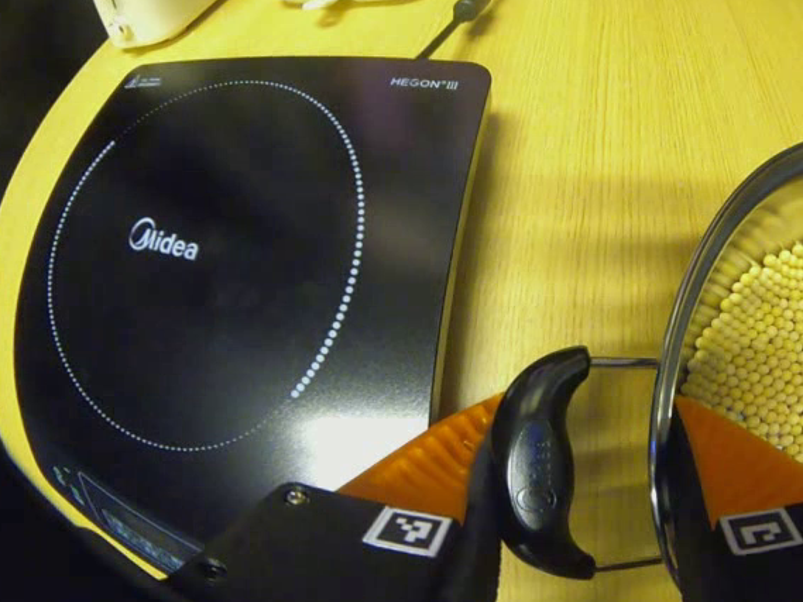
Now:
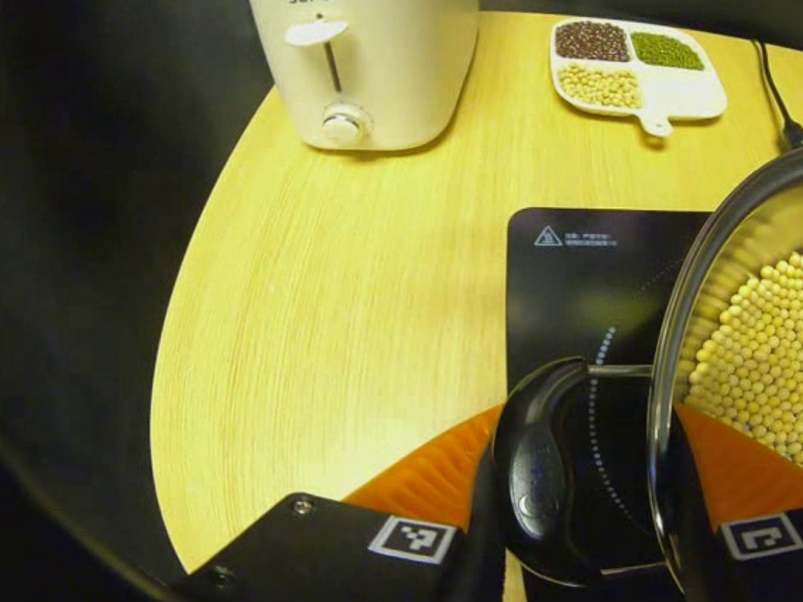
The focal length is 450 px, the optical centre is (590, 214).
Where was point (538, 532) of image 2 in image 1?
on the gripper
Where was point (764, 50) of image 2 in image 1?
out of view
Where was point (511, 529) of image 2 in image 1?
on the gripper
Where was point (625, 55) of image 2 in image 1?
out of view
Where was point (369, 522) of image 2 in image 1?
on the gripper
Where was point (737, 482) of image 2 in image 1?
on the gripper
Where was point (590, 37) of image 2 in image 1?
out of view
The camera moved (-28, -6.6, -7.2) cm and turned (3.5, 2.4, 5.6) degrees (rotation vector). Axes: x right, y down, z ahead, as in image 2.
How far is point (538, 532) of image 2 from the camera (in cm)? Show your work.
In image 1: it moves with the camera, so can't triangulate
Depth by eye ≈ 8.7 cm
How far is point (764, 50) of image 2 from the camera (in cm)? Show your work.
In image 1: out of view, so can't triangulate
Depth by eye ≈ 45.6 cm
